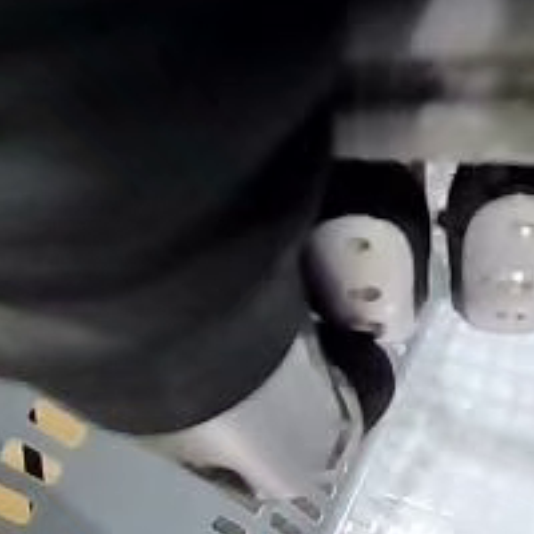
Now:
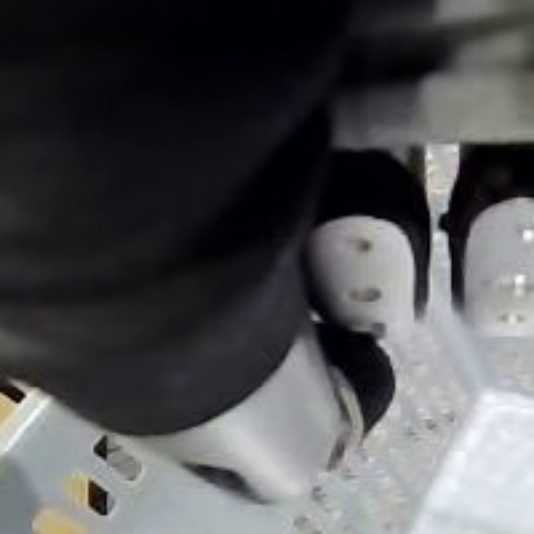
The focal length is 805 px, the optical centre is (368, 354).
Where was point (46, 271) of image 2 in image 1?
on the gripper
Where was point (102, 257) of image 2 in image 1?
on the gripper
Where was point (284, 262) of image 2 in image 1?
on the gripper
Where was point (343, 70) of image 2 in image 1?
on the gripper
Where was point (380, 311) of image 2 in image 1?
on the gripper
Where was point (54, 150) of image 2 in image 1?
on the gripper
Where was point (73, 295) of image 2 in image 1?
on the gripper
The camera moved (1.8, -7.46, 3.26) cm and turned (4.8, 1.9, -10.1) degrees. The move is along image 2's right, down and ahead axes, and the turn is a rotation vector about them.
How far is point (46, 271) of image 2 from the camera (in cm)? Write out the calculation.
In image 1: it moves with the camera, so can't triangulate
Depth ≈ 6.2 cm
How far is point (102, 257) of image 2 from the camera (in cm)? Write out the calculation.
In image 1: it moves with the camera, so can't triangulate
Depth ≈ 6.2 cm
